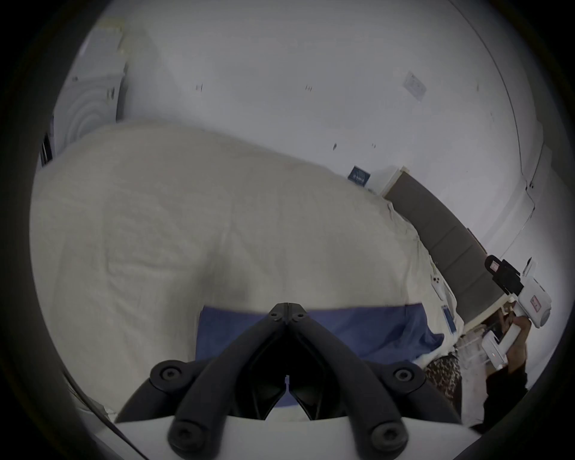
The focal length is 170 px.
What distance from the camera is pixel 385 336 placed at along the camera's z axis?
302 mm

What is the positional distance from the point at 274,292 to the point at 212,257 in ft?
0.43

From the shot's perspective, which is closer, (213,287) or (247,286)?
(213,287)

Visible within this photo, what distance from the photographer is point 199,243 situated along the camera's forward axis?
0.30 m

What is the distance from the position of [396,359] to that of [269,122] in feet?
4.00

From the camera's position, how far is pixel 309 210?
1.854ft

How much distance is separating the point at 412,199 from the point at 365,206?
473 millimetres

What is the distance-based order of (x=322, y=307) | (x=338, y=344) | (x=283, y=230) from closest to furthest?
1. (x=338, y=344)
2. (x=322, y=307)
3. (x=283, y=230)

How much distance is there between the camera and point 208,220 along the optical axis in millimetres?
350

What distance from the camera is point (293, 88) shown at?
2.564 ft

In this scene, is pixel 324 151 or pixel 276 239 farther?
pixel 324 151

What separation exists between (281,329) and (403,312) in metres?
0.47

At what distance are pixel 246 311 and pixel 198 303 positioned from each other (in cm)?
7.8

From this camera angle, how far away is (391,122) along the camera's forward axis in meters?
0.92

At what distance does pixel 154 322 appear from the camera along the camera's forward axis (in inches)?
6.72

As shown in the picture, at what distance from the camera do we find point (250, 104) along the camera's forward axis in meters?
0.83

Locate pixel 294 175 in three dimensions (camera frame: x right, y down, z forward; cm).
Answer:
(3.1, -25.4, 74.9)

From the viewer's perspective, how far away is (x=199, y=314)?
21.4 centimetres

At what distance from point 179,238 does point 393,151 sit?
145.2cm

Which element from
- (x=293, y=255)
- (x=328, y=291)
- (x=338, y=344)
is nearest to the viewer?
(x=338, y=344)

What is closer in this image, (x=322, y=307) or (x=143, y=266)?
(x=143, y=266)

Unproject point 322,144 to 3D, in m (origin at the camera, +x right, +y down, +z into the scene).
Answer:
(0.237, -0.583, 1.041)

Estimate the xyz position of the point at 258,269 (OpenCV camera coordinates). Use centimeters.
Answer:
(-5.7, 7.5, 32.0)
